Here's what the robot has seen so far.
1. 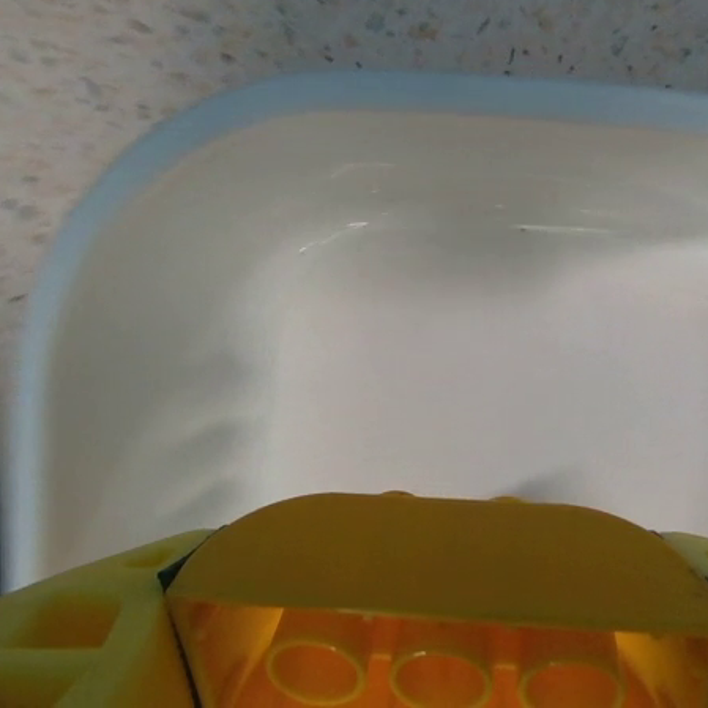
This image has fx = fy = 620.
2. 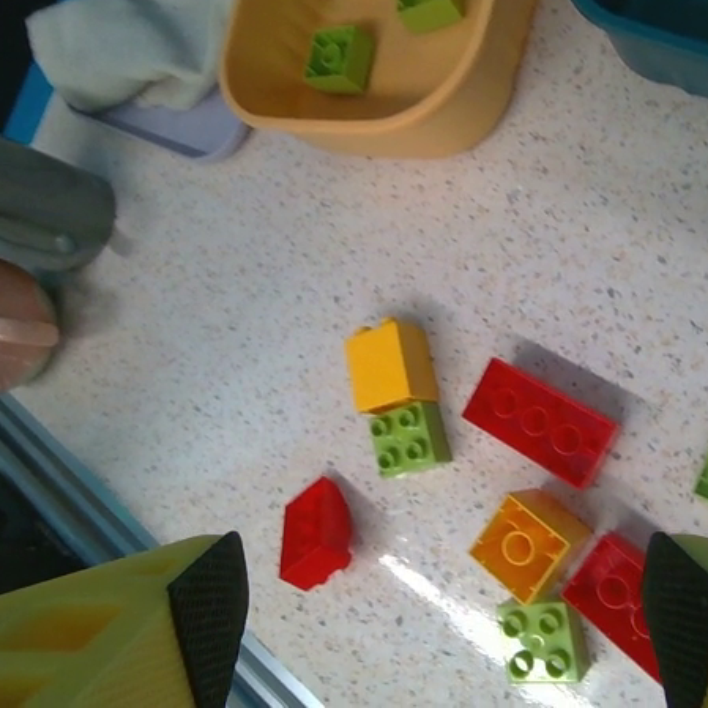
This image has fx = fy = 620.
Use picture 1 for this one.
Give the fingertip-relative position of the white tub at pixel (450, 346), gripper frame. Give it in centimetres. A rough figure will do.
Right by 0 centimeters; up by 0 centimeters; forward by 6 centimeters.
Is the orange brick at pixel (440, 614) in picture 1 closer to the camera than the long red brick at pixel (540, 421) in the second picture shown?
Yes.
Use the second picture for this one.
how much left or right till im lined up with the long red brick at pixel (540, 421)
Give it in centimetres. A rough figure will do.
Right by 4 centimeters.
